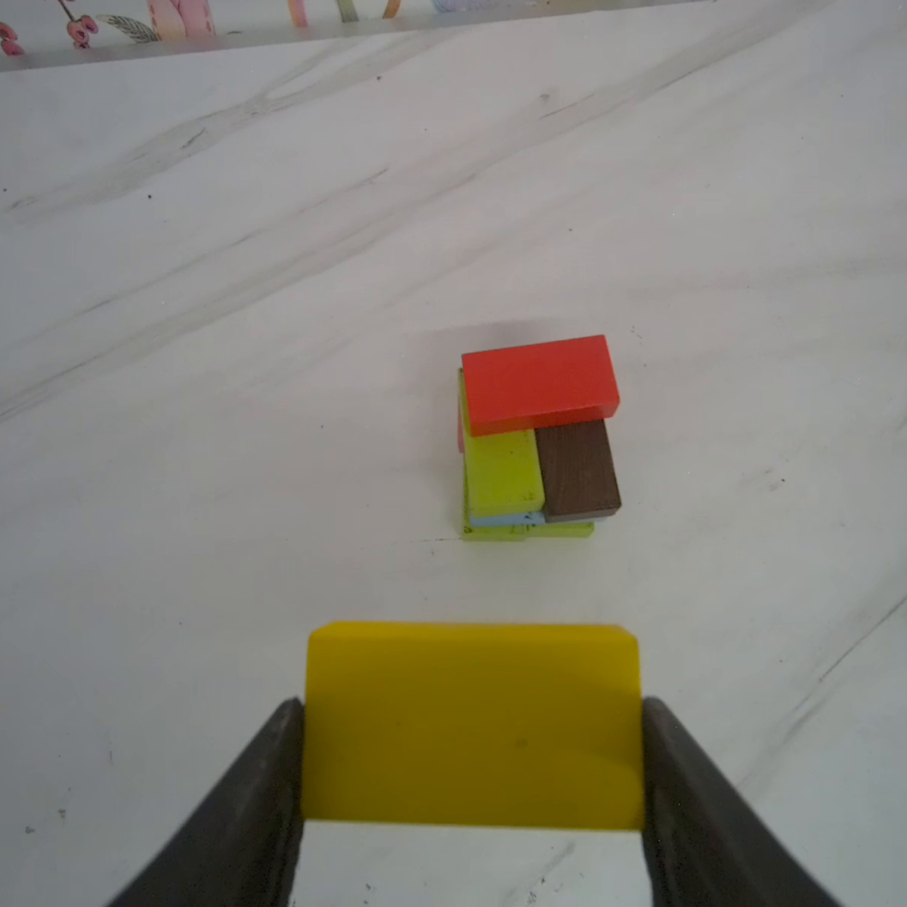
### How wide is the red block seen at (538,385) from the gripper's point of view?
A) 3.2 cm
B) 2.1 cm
A) 3.2 cm

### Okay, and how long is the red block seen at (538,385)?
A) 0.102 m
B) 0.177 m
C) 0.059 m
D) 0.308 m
C) 0.059 m

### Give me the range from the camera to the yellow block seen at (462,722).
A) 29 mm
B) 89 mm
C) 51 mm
B) 89 mm

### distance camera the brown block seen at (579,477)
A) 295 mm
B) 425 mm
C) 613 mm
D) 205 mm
D) 205 mm

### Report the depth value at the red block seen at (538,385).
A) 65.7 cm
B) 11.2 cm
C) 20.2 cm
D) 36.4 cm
C) 20.2 cm

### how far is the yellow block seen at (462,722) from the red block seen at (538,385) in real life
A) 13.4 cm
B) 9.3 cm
A) 13.4 cm

